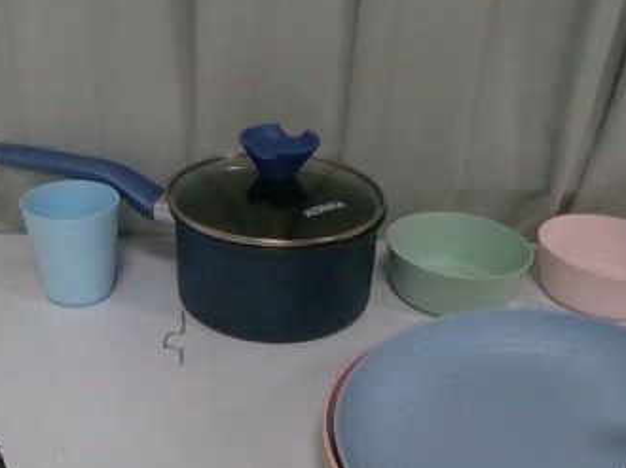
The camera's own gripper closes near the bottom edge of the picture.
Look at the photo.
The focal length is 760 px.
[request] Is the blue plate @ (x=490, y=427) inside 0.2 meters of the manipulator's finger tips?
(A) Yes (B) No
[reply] B
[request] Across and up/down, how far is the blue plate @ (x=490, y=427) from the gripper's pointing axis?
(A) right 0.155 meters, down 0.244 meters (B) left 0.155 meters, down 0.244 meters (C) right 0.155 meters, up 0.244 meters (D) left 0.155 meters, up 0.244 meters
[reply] A
